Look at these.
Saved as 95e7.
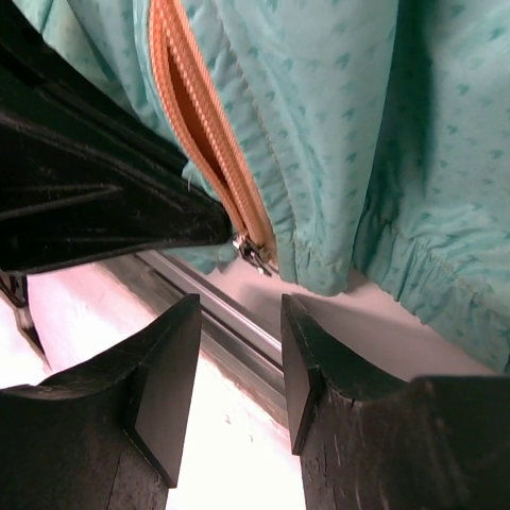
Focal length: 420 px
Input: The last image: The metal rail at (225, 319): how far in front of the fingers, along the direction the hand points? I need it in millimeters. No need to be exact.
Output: 8
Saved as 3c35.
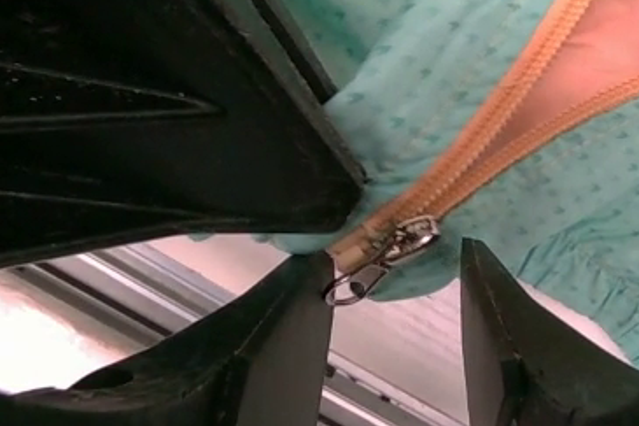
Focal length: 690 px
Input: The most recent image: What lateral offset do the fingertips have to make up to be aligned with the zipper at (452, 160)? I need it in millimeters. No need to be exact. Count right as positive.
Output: +12
